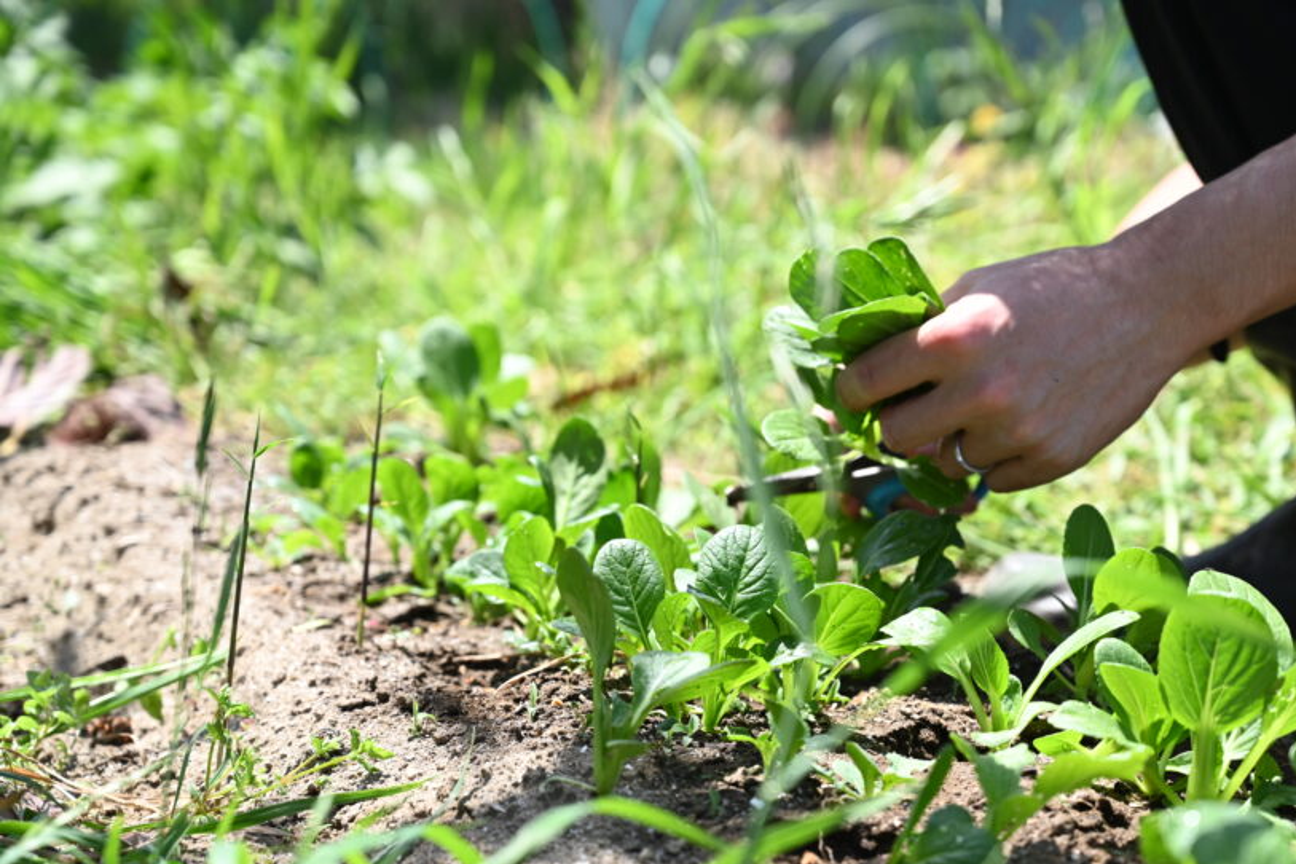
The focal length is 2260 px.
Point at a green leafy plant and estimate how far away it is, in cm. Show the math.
Location: (840, 337)
Edge pixels: (840, 252), (915, 496)
Size in the image = sqrt((915 - 840)^2 + (496 - 252)^2) = 255 px
Real size ≈ 10.9 cm
Distance = focal length * real size / size in the image = 2260 * 10.9 / 255 = 96.6 cm
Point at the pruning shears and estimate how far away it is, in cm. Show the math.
Location: (853, 483)
Edge pixels: (726, 493), (982, 483)
Size in the image = sqrt((982 - 726)^2 + (493 - 483)^2) = 256 px
Real size ≈ 12.1 cm
Distance = focal length * real size / size in the image = 2260 * 12.1 / 256 = 106.8 cm
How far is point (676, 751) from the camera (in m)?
0.910
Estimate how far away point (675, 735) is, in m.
0.919
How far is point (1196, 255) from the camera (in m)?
0.956
